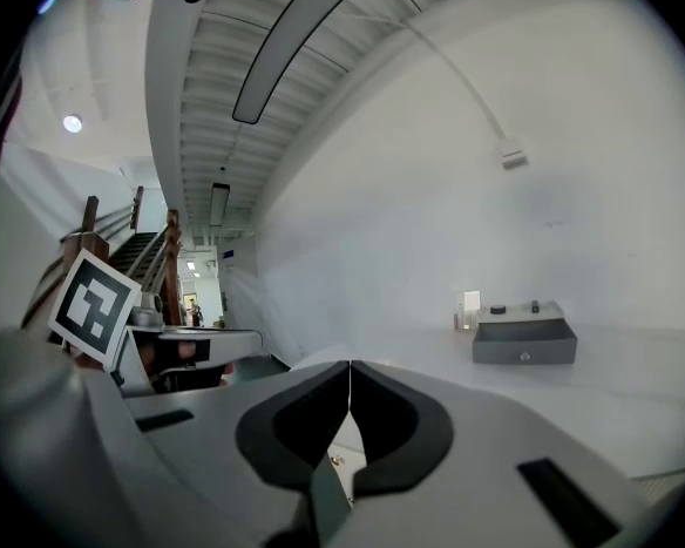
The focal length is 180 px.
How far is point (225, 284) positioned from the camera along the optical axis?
2700mm

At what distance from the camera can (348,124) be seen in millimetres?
931

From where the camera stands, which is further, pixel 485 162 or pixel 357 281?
pixel 357 281

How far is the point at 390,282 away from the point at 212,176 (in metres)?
2.48

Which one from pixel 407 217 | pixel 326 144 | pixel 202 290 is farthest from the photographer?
pixel 202 290

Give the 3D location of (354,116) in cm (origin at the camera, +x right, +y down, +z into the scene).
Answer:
(7.0, -98.1, 88.8)

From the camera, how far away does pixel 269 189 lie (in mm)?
2077

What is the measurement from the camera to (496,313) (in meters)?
0.43

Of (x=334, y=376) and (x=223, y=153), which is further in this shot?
(x=223, y=153)

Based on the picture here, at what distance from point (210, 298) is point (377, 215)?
13.946 feet

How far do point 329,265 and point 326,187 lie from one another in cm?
54.2

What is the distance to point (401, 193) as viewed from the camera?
0.73 meters

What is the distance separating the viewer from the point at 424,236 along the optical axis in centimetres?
67.0

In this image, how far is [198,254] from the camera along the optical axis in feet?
11.01

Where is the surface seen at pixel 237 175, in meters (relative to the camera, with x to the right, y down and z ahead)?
(-1.369, -1.271, 1.943)

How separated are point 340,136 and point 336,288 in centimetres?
100.7

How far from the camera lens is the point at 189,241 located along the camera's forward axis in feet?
9.49

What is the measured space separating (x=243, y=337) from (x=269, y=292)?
228.0 cm

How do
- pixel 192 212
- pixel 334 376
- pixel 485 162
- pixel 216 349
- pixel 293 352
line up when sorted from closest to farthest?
pixel 334 376
pixel 216 349
pixel 485 162
pixel 293 352
pixel 192 212

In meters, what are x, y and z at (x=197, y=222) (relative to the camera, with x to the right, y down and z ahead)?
(-2.624, -0.923, 2.647)

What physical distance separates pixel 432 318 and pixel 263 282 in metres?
2.31

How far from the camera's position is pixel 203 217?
263.8 centimetres

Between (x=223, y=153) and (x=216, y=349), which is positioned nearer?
(x=216, y=349)
